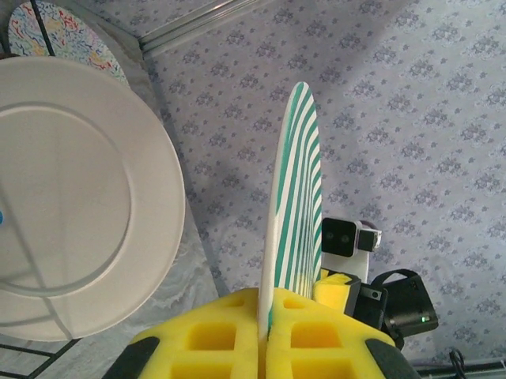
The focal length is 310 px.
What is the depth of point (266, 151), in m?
0.809
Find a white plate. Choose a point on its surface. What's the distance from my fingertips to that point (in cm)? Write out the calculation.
Where the fingertips would meet: at (261, 306), depth ≈ 9.3 cm
White plate: at (92, 193), depth ≈ 26.6 cm
Ahead = object depth - fingertip depth = 26.6 - 9.3 = 17.3 cm
Right of the fingertips ≈ -14.3 cm
Down from the fingertips ≈ -3.2 cm
Straight-line distance = √(ahead² + right² + down²) = √(17.3² + (-14.3)² + (-3.2)²) = 22.7 cm
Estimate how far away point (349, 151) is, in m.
0.761
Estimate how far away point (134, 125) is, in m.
0.263
